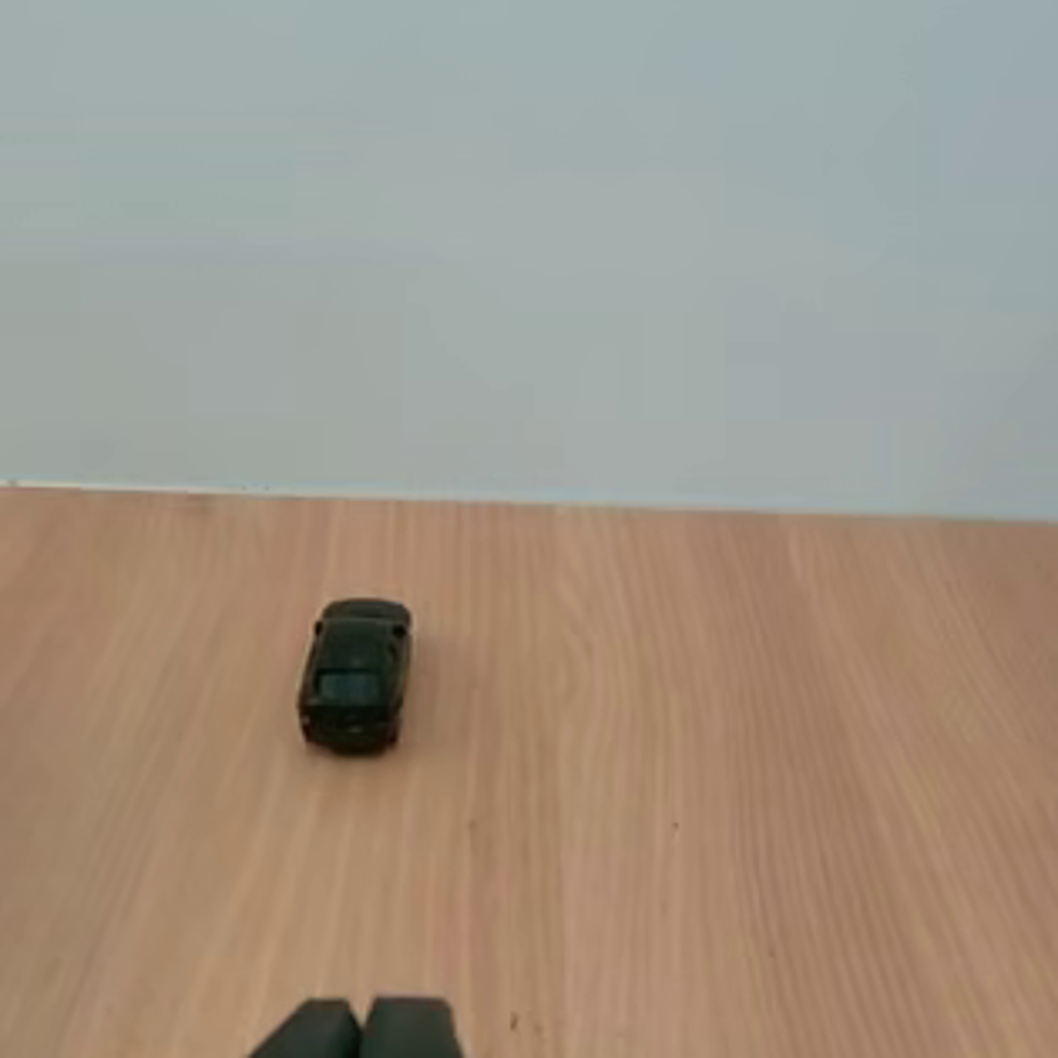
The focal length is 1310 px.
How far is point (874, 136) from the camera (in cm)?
41.0
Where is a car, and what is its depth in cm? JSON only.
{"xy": [350, 670], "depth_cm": 35.9}
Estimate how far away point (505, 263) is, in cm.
43.5
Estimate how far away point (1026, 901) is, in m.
0.32
